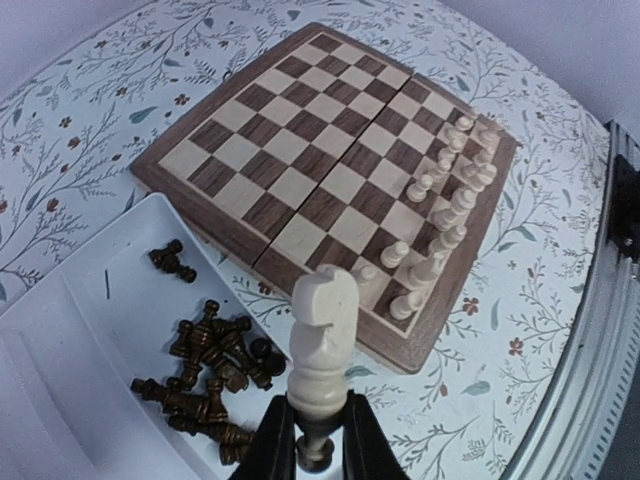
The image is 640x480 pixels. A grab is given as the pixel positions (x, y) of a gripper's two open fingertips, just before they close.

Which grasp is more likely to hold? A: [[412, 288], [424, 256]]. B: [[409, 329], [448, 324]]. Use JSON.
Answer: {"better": "A", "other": "misses"}

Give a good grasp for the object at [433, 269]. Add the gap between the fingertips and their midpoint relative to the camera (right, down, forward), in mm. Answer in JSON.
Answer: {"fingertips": [[399, 254], [443, 291]], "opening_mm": 44, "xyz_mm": [78, 28, 245]}

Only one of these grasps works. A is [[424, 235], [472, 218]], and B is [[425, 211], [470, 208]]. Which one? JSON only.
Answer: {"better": "B", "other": "blocked"}

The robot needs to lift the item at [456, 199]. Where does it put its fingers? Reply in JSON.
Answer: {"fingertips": [[425, 214], [474, 214]]}

